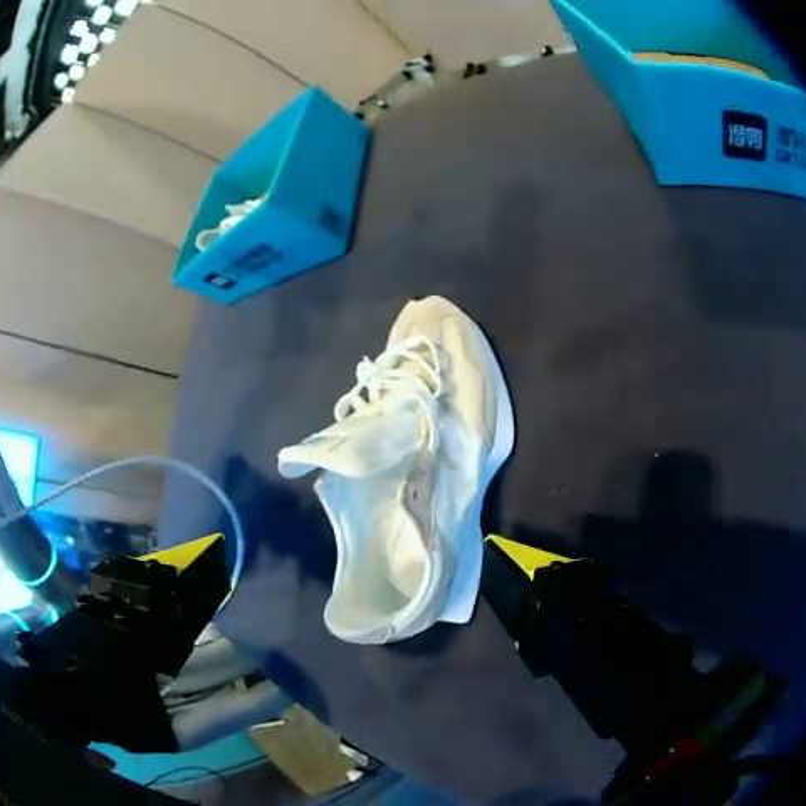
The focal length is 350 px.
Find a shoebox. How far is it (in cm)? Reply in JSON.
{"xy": [301, 163], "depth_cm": 38.6}
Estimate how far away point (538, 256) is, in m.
0.274
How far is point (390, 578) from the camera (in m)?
0.264
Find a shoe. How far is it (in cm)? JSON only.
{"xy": [412, 452], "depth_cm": 20.6}
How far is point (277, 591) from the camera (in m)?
0.436
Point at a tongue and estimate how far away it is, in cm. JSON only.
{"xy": [360, 445], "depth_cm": 18.7}
